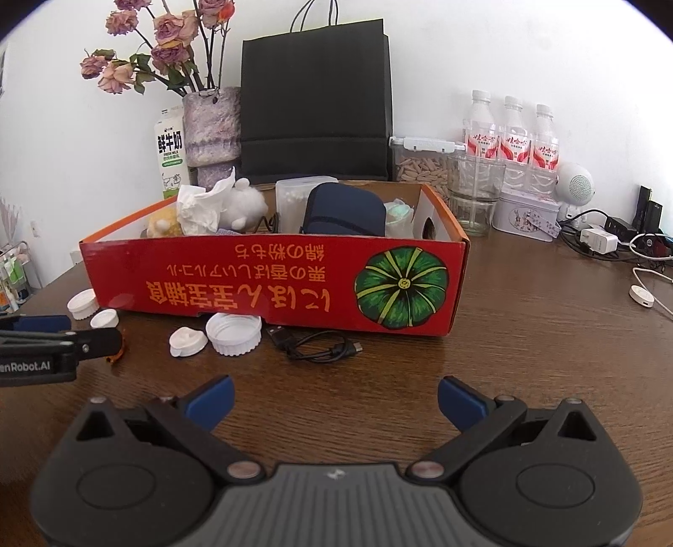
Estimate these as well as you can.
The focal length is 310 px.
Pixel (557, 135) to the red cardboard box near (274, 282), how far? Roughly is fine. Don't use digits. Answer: Fifty-nine centimetres
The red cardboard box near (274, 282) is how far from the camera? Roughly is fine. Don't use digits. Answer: Twenty centimetres
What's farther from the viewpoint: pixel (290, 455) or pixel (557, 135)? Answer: Pixel (557, 135)
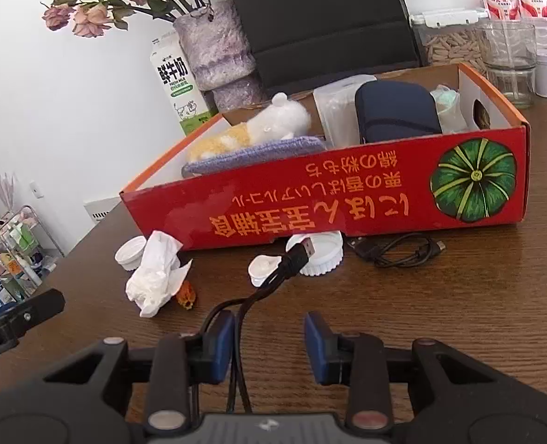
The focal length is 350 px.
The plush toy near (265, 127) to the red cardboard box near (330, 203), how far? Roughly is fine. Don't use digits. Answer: Fifteen centimetres
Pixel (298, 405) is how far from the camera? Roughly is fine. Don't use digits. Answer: Sixteen centimetres
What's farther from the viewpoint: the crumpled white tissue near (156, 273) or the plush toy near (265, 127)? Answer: The plush toy
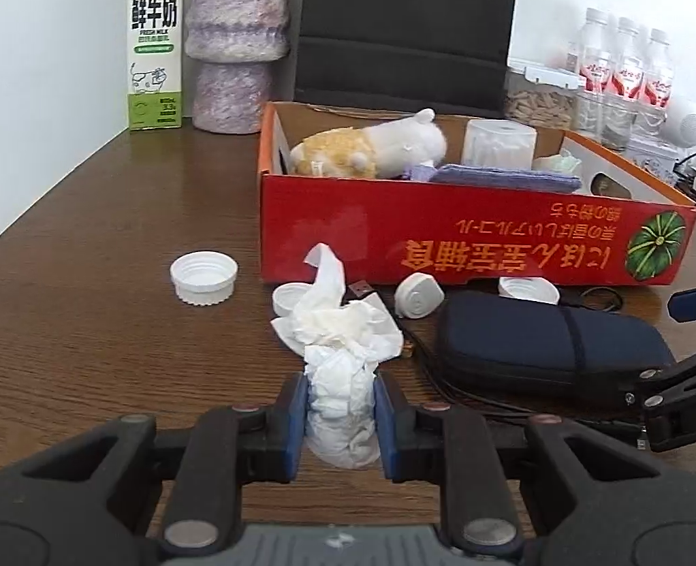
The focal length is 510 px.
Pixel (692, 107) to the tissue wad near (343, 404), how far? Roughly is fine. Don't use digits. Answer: Eighty centimetres
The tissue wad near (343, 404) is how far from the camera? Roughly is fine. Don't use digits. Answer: Fourteen centimetres
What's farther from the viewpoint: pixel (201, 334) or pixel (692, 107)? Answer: Pixel (692, 107)
